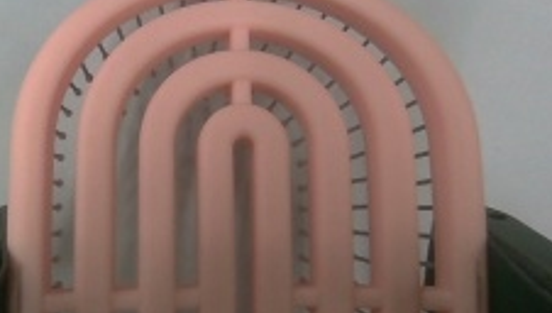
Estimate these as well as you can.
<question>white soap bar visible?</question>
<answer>No</answer>
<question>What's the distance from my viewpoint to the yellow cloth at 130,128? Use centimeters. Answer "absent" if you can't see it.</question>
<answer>absent</answer>
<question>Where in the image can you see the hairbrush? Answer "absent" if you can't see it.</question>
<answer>243,89</answer>
